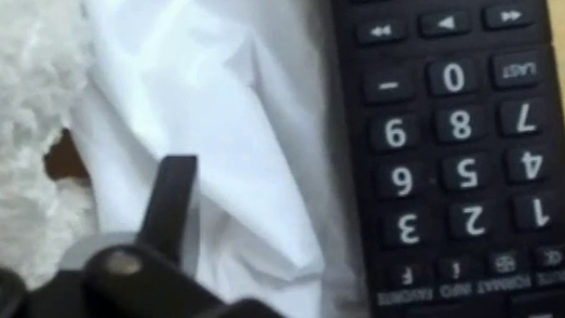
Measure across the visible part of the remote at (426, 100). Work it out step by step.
Actual size ≈ 4.9 cm
Opposite edges: (343, 113), (557, 81)
Size in pixels = √((557 − 343)² + (113 − 81)²) = 216 px
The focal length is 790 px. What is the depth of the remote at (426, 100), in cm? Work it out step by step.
Depth = focal length × actual size ÷ size in pixels = 790 × 4.9 ÷ 216 = 17.9 cm
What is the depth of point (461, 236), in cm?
17.2
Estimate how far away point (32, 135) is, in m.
0.149
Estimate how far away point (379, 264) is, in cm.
17.3
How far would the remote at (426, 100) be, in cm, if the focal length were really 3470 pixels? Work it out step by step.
Depth = focal length × actual size ÷ size in pixels = 3470 × 4.9 ÷ 216 = 78.7 cm
